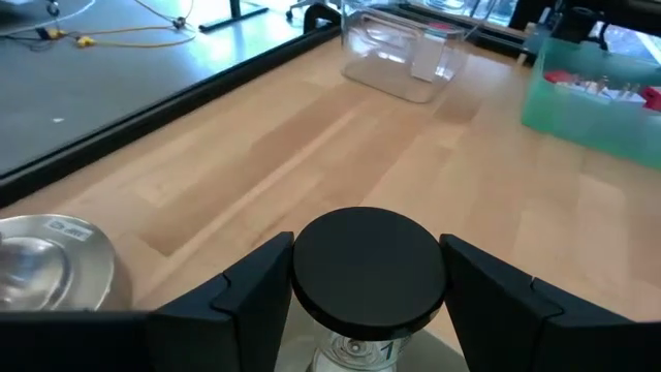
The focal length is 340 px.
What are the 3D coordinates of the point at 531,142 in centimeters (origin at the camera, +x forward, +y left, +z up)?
(43.2, -25.7, 6.2)

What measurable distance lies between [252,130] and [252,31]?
108.14 inches

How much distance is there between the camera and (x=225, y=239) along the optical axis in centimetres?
28.2

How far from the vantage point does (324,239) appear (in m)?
0.102

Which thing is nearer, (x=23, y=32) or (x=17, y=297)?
(x=17, y=297)

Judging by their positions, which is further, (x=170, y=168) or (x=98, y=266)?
(x=170, y=168)

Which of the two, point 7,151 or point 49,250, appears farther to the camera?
point 7,151

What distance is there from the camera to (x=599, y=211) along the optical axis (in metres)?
0.351

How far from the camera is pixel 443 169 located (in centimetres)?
37.5

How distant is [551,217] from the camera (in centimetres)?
33.8

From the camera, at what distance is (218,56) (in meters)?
2.394

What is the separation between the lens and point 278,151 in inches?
14.53

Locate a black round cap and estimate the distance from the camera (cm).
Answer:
(368, 271), 9.3 cm

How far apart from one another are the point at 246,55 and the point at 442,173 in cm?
241.9

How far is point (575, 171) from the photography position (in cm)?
39.8

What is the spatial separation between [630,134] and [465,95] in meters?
0.206

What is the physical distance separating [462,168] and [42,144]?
6.417ft

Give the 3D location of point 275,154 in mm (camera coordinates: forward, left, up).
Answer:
(366, 64, 38)
